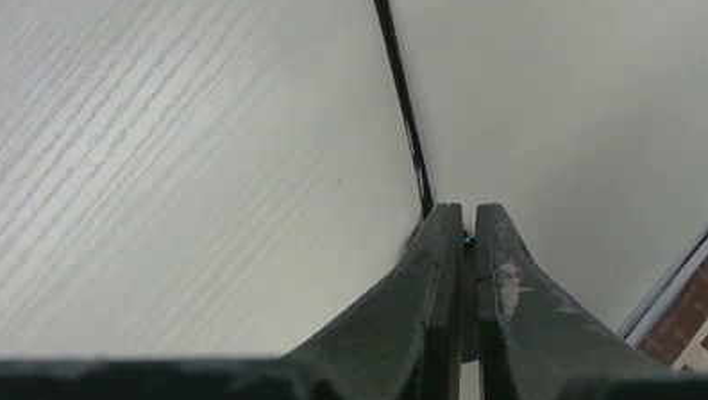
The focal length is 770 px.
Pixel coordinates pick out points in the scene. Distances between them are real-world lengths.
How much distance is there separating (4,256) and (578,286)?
21.7cm

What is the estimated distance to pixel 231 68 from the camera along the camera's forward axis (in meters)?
0.291

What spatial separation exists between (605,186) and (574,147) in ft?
0.071

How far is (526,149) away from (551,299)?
0.714 ft

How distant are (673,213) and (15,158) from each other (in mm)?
255

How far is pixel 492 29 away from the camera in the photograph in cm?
29.5

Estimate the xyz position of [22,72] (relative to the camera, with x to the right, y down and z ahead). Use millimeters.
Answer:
(-113, -45, 286)

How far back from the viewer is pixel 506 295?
0.098 m

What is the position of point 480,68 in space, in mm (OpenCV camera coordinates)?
(50, -52, 298)

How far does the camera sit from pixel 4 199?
0.294 m

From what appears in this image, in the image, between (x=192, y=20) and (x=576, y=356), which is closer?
(x=576, y=356)

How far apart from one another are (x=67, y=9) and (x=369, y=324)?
231mm

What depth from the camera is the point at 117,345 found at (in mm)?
307

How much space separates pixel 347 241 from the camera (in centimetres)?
30.6

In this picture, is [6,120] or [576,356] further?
[6,120]

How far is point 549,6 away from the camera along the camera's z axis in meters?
0.295

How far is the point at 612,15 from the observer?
29.7 cm

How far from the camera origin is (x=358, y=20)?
11.43 inches

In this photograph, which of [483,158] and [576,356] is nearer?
[576,356]

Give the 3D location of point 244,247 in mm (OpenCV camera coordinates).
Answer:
(-39, 17, 304)

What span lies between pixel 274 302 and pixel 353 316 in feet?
0.717
